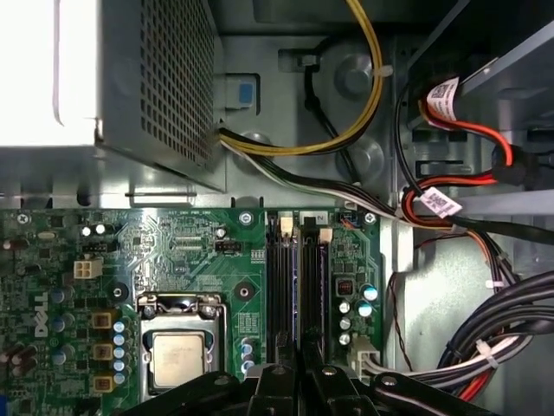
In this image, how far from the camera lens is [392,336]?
0.208m

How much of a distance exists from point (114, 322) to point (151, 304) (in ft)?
0.080

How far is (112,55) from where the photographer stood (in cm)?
6.6

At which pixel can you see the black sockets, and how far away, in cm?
(279, 277), 19.6 cm

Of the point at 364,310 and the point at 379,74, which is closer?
the point at 379,74

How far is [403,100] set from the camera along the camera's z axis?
8.00 inches

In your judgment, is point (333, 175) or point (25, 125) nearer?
point (25, 125)

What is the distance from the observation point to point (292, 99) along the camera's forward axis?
0.213 m

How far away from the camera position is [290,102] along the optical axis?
21.3cm

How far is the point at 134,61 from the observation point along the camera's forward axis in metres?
0.076

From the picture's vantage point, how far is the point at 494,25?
0.411 ft

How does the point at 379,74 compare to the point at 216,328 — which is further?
the point at 216,328

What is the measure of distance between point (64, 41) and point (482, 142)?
22.1 centimetres

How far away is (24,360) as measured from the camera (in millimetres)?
200

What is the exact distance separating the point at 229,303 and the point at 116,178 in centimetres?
10.7

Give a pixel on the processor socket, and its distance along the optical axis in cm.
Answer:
[177, 355], 19.5 cm

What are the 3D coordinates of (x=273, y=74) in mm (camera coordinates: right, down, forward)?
(-2, -86, 213)

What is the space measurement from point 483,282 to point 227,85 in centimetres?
20.5

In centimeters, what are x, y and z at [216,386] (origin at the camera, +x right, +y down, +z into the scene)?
(-1.7, 5.0, 9.8)

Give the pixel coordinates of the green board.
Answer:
[200,251]
